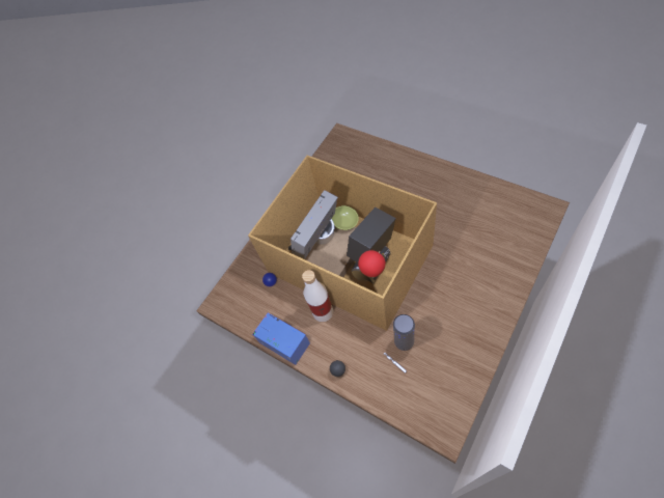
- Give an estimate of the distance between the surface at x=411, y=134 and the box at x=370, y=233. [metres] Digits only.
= 1.49
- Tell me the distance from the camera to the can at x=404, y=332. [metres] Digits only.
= 1.14
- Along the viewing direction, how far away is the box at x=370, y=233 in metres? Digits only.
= 1.24
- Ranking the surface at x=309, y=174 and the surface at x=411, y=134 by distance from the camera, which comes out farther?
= surface at x=411, y=134
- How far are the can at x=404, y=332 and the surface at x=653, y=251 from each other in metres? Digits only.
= 1.53
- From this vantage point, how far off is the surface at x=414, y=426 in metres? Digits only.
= 1.16
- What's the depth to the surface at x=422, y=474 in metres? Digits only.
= 1.74
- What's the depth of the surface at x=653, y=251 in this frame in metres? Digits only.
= 2.05
